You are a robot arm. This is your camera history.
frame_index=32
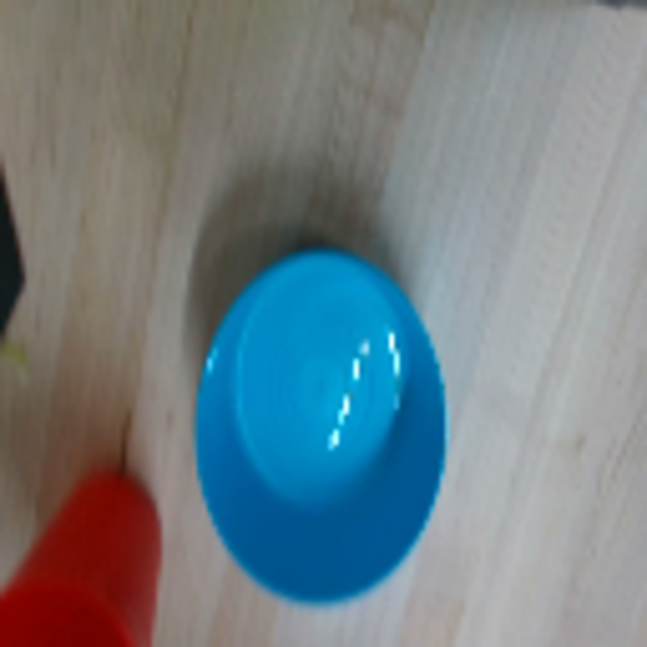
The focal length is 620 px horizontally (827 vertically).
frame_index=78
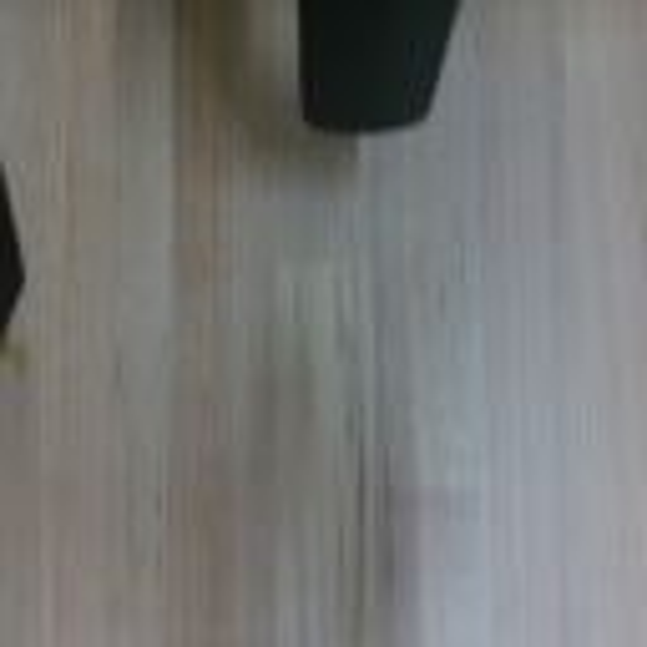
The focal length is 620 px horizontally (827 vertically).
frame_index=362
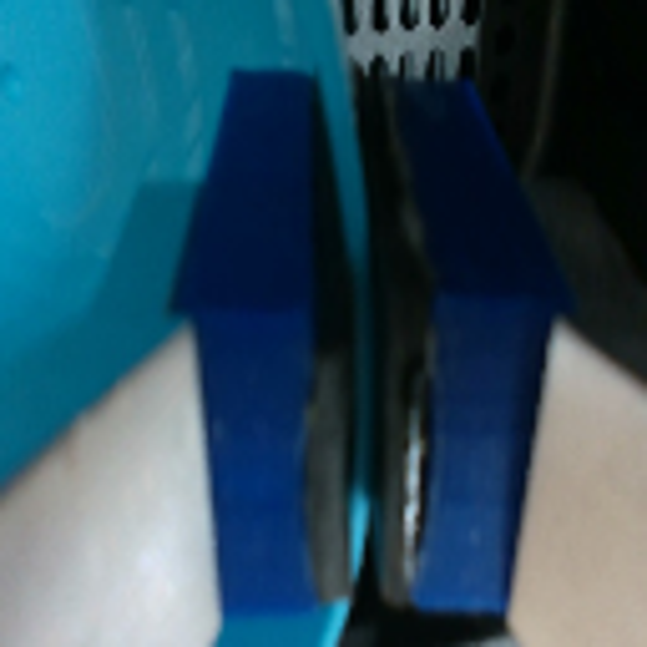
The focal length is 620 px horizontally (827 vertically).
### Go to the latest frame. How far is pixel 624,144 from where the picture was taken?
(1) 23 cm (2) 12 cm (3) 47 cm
(1)

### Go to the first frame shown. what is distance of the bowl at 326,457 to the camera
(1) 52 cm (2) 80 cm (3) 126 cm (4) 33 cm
(4)

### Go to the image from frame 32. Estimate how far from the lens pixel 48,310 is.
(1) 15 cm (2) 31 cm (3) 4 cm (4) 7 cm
(2)

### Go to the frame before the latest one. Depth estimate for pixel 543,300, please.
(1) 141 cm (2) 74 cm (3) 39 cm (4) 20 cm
(4)

